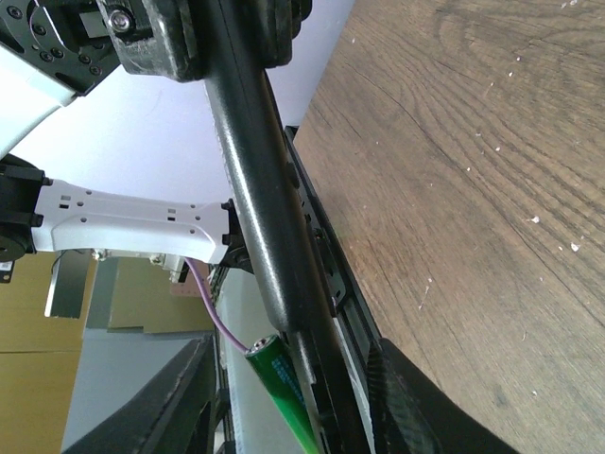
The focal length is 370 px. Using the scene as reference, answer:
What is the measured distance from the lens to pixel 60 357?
3183mm

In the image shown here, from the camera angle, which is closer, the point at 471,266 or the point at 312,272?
the point at 312,272

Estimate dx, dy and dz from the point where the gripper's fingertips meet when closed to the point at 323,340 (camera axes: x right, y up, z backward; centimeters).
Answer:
(0.4, 0.9, 1.1)

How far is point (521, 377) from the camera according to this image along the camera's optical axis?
0.259 meters

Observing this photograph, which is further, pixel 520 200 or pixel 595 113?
pixel 520 200

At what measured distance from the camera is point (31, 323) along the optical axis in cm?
327.8

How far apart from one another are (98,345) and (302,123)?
345.3 centimetres

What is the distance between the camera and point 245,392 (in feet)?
2.395

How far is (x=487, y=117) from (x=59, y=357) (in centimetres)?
384.9

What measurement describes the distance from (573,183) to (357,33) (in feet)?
1.290

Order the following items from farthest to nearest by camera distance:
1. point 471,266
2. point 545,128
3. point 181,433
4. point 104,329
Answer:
point 104,329 → point 471,266 → point 545,128 → point 181,433

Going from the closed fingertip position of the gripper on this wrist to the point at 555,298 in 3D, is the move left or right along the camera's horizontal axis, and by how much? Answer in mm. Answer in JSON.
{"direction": "right", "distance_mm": 170}

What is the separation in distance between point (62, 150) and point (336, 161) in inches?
19.66

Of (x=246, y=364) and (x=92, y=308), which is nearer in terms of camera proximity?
(x=246, y=364)

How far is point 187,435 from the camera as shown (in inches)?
3.06

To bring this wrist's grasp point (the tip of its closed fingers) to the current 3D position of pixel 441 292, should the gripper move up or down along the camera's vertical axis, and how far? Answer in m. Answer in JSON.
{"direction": "down", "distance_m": 0.025}

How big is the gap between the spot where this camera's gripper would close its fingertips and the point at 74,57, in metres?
0.219

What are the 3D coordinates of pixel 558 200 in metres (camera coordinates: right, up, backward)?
(0.178, 0.018, -0.253)

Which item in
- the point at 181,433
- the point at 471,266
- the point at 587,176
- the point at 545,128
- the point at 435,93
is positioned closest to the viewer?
the point at 181,433

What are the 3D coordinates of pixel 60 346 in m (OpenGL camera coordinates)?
(-2.126, -1.061, -3.237)

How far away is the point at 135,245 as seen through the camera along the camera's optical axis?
0.407 m

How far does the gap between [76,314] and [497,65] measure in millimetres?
1094

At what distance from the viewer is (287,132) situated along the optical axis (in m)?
0.728

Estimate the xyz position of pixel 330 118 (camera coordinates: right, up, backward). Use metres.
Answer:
(0.046, 0.167, -0.571)

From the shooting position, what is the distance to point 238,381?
77.2 cm

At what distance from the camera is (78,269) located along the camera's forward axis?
1017 mm
